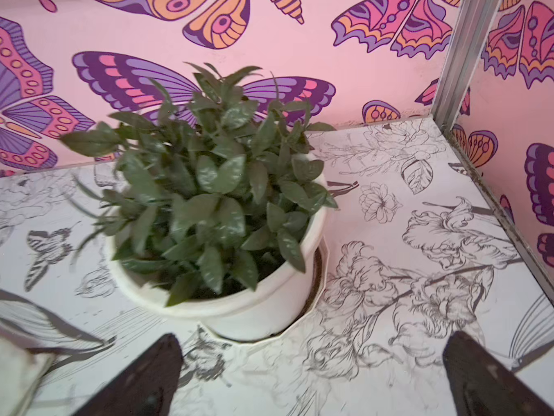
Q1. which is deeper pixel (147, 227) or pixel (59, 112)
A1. Pixel (59, 112)

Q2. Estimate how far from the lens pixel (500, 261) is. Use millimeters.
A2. 289 mm

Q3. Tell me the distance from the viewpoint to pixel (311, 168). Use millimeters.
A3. 208 mm

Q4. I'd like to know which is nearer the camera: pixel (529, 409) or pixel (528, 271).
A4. Pixel (529, 409)

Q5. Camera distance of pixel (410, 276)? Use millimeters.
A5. 301 mm

